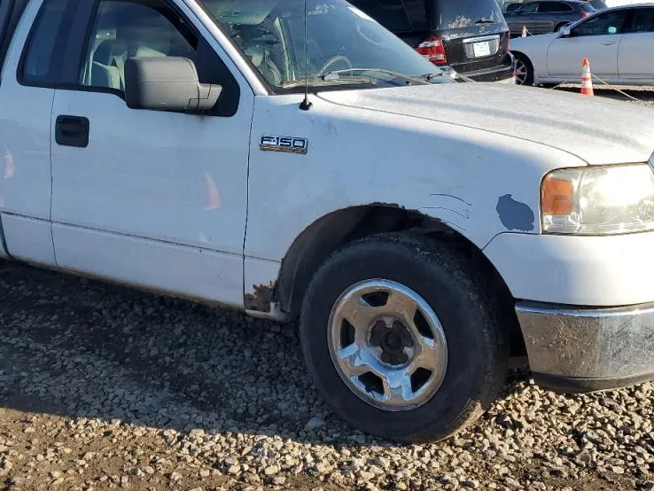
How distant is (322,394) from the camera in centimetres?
396

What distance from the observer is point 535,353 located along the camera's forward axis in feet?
11.4

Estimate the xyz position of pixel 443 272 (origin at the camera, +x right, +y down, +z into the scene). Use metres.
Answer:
(0.43, 0.10, 3.52)

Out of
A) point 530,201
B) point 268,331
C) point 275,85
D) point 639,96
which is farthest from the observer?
point 639,96

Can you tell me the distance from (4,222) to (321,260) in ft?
6.05

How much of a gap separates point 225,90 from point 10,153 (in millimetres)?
1387

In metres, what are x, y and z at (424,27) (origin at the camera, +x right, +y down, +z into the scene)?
(1.12, -2.51, 10.63)

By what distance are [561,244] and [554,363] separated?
1.50 feet

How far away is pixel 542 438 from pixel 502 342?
595mm

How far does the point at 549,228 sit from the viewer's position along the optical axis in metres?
3.37

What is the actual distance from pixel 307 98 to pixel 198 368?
1542mm

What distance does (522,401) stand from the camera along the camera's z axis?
14.0ft

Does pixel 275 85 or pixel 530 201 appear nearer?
pixel 530 201

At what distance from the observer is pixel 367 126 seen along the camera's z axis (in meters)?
3.69

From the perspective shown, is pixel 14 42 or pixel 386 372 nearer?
pixel 386 372

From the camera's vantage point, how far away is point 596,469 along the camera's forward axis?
368 centimetres

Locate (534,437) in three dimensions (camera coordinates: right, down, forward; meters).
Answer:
(0.85, 0.79, 3.94)

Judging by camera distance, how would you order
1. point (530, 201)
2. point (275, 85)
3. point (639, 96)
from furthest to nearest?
point (639, 96) → point (275, 85) → point (530, 201)

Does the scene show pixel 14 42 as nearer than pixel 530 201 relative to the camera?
No

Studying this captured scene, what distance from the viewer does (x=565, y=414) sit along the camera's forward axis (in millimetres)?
4161

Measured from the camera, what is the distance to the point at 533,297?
341cm

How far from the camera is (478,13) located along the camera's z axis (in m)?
11.0

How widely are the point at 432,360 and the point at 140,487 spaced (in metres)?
1.21
